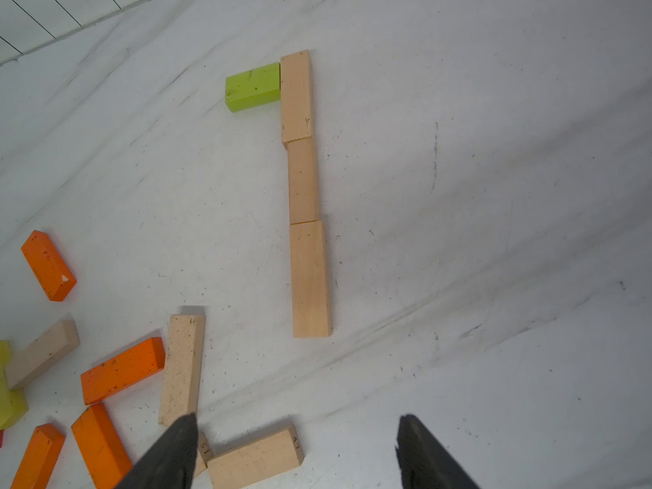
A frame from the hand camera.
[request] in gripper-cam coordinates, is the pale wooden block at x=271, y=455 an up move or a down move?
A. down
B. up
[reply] A.
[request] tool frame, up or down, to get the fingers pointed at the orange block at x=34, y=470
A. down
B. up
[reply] A.
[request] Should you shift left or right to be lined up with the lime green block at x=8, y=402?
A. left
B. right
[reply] A.
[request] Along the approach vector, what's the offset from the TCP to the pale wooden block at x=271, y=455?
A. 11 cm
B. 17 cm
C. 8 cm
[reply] C.
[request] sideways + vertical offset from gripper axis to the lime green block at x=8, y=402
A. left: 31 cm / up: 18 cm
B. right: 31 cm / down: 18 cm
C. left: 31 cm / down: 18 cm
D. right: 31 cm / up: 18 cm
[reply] C.
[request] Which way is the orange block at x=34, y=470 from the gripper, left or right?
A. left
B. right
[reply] A.
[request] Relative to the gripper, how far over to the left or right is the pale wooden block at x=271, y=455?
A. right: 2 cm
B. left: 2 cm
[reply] B.
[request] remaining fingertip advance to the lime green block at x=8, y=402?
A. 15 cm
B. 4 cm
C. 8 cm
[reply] A.
